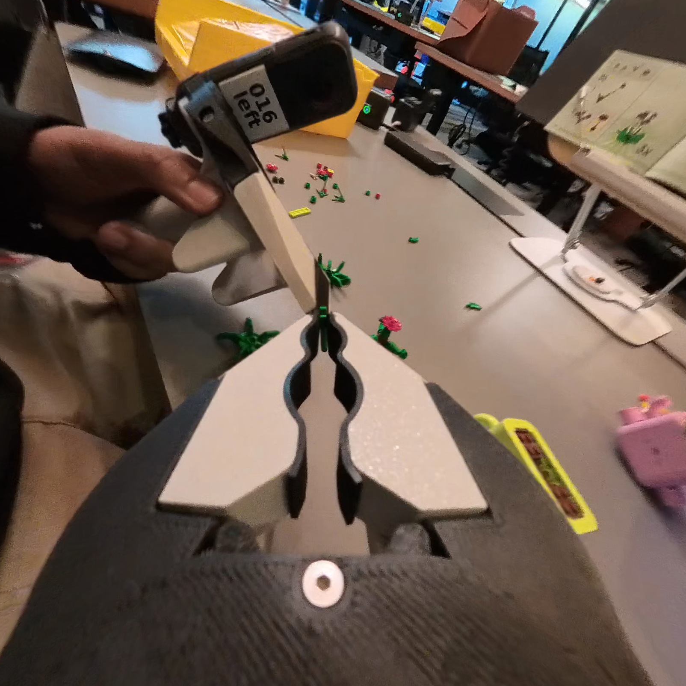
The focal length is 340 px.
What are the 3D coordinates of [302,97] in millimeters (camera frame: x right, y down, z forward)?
(-26, -152, 215)

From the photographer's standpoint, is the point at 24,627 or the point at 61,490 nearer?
the point at 24,627

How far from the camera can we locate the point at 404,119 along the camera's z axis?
2.619ft

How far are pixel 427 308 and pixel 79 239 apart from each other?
0.941 feet

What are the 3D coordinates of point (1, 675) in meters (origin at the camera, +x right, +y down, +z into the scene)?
(-0.044, 0.043, 0.042)

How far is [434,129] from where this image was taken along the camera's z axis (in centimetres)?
250.2

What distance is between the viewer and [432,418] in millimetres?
84

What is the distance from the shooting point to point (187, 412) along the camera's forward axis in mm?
82

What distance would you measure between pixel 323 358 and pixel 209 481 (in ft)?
0.62

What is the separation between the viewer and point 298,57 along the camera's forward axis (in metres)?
0.20

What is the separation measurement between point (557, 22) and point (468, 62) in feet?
14.67

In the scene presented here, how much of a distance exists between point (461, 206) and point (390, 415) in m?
0.60

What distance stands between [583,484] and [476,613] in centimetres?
27.8

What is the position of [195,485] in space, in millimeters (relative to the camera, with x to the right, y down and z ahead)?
(-29, 28, 66)

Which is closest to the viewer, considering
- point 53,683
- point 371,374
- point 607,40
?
point 53,683

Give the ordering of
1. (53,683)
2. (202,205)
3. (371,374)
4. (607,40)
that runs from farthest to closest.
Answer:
1. (607,40)
2. (202,205)
3. (371,374)
4. (53,683)

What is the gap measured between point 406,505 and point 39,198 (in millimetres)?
245

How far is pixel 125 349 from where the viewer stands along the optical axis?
10.47 inches

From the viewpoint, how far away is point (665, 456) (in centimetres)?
26.9

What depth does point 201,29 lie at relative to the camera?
409 millimetres

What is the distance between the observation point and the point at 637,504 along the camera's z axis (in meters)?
0.27

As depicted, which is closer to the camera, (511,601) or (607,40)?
(511,601)
